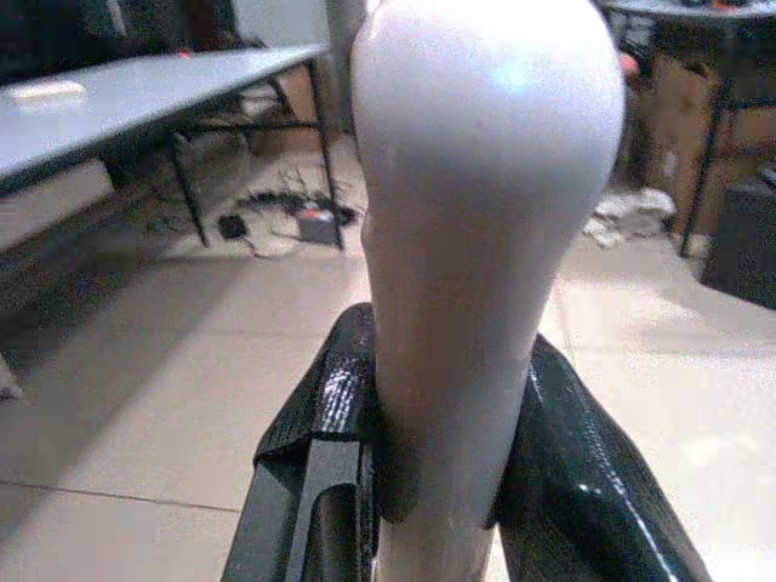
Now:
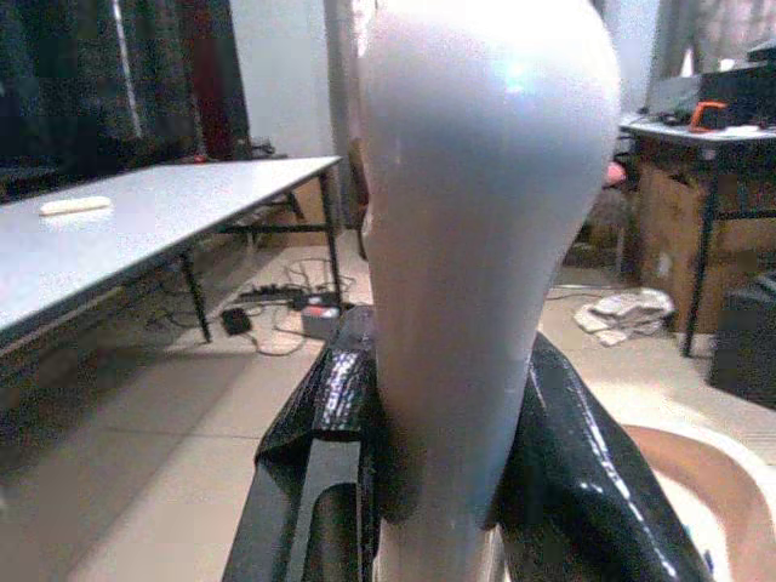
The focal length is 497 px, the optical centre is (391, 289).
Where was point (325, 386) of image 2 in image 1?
on the gripper
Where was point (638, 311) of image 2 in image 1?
[638, 212]
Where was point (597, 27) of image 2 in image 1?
on the gripper
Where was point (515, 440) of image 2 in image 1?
on the gripper
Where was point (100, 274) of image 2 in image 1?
[70, 152]
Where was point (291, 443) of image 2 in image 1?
on the gripper
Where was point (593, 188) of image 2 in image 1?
on the gripper
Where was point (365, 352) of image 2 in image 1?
on the gripper
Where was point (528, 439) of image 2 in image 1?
on the gripper
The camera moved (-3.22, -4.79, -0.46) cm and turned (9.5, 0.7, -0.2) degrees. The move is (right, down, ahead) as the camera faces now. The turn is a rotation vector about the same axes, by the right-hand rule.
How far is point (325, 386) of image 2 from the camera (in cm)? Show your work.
Match in image 1: it moves with the camera, so can't triangulate
Depth: about 6.2 cm
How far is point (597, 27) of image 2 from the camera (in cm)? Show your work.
Match in image 1: it moves with the camera, so can't triangulate
Depth: about 5.9 cm
